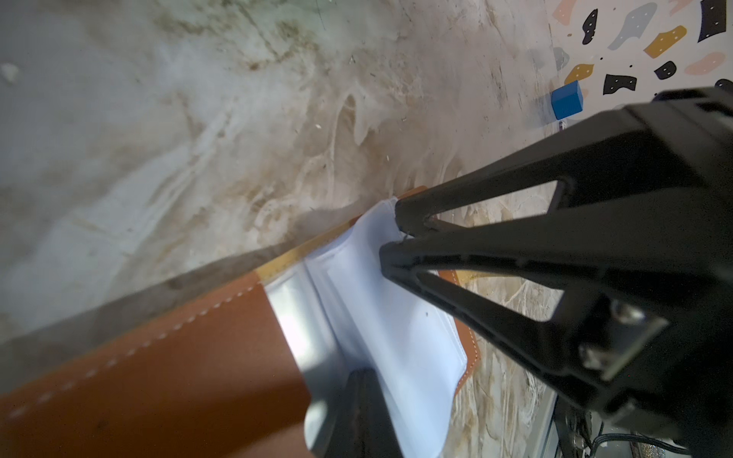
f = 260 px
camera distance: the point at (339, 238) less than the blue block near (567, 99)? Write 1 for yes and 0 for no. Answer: 1
